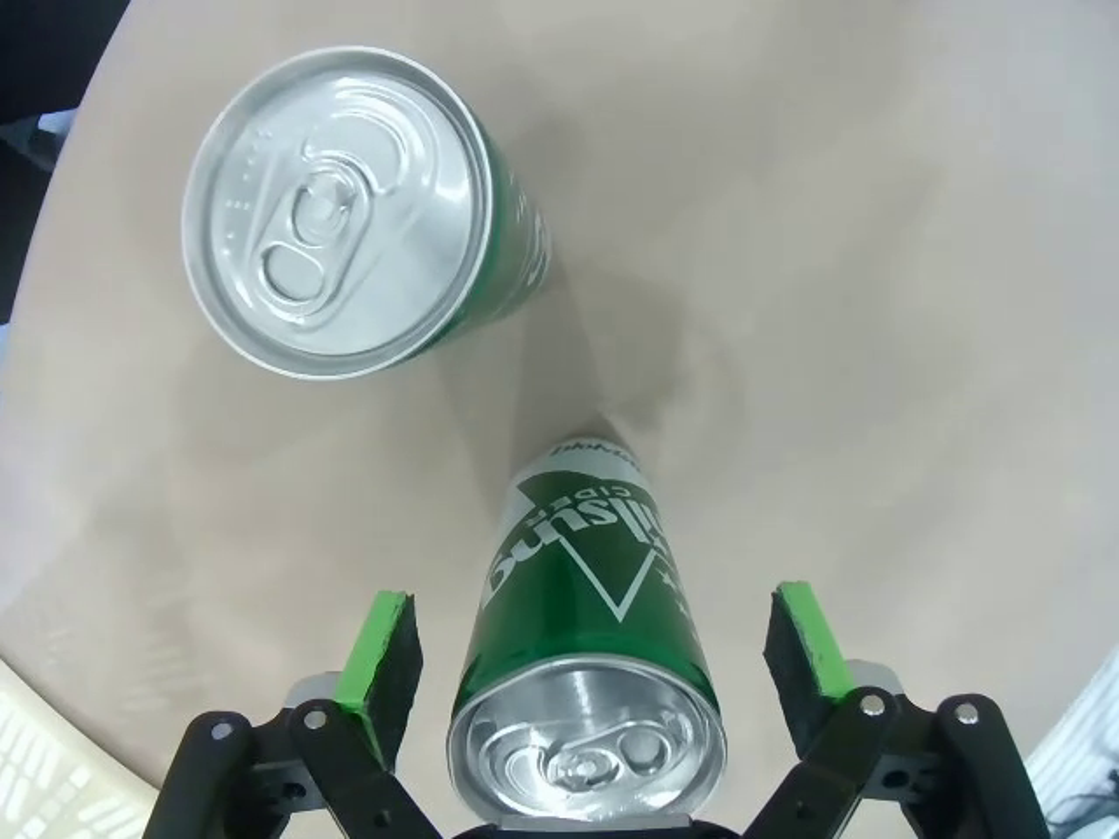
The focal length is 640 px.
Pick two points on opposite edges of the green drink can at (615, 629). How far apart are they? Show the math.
Physical size: about 4.3 cm
Edges: (474, 629), (695, 629)
Size in the image = 695 - 474 = 221 px
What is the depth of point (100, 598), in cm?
25.9
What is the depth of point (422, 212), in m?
0.09
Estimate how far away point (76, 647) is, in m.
0.27
